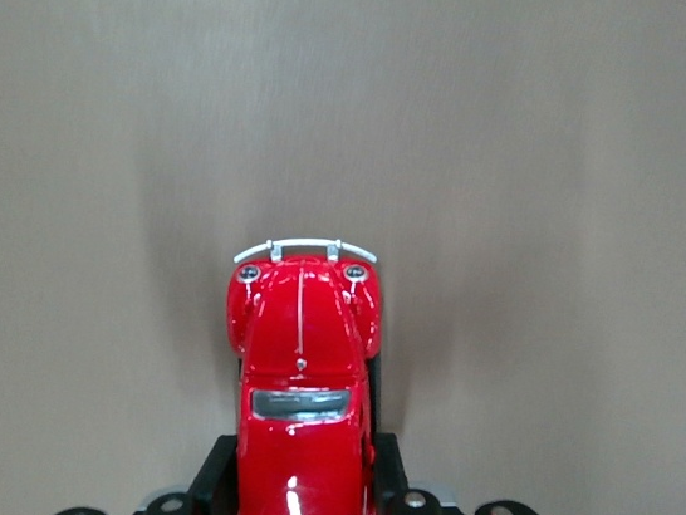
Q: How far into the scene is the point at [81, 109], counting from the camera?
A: 15.2 cm
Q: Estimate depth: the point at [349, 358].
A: 12.9 cm
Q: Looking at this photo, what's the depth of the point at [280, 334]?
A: 12.9 cm
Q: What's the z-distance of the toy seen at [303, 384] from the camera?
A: 12.8 cm
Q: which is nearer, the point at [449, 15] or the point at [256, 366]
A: the point at [256, 366]
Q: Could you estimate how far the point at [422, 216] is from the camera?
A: 15.7 cm
